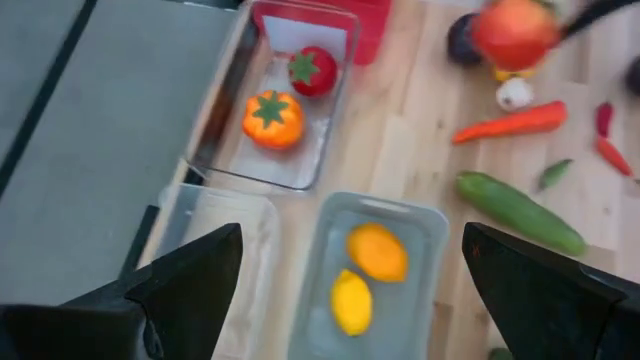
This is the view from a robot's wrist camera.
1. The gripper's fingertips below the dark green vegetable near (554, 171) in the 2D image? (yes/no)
Yes.
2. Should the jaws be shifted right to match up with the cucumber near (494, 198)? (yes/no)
Yes
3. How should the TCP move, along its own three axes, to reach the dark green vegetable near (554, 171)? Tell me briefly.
Go 29 centimetres right, 7 centimetres down and 30 centimetres forward.
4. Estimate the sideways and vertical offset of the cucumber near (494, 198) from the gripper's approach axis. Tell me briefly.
Move the gripper 19 centimetres right and 9 centimetres down.
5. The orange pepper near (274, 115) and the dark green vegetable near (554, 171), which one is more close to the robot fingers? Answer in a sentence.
Of the two candidates, the orange pepper near (274, 115) and the dark green vegetable near (554, 171), the one nearest the TCP is the orange pepper.
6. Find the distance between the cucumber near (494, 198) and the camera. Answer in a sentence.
In camera coordinates, the cucumber near (494, 198) has a depth of 38 centimetres.
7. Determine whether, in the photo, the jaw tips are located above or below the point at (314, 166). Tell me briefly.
The jaw tips appear below the point at (314, 166) in the photo.
